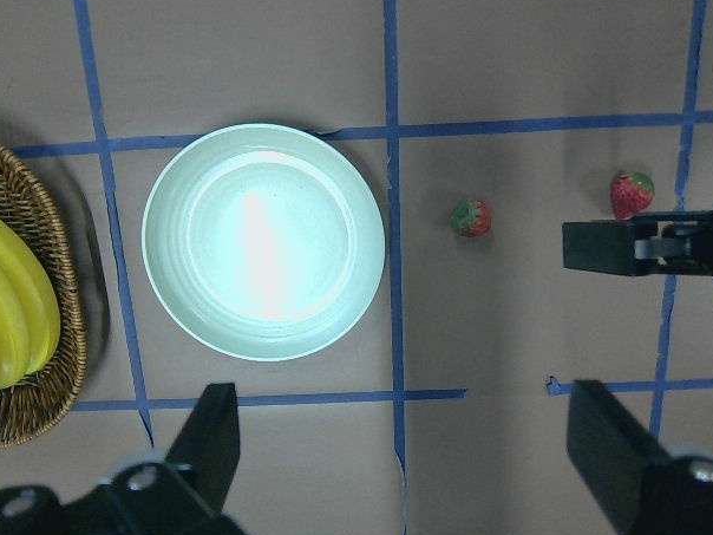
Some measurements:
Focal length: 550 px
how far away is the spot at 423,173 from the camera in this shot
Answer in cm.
Depth: 45.5 centimetres.
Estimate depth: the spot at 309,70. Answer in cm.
Somewhere near 43.4 centimetres.
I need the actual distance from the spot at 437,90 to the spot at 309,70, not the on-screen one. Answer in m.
Around 0.102 metres, point to point.
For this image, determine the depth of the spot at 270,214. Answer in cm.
45.9 centimetres from the camera.
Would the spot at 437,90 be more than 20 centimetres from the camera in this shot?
yes
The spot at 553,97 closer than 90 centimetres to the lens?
yes
